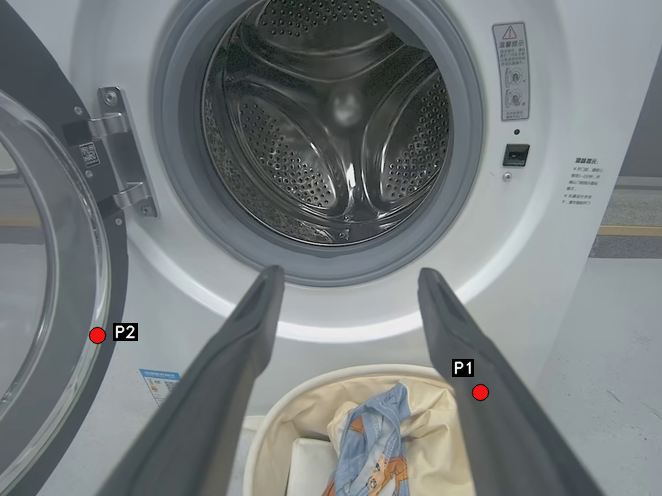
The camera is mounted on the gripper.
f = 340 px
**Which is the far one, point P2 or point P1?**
Point P2.

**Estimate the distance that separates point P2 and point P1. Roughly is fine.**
Approximately 29 cm.

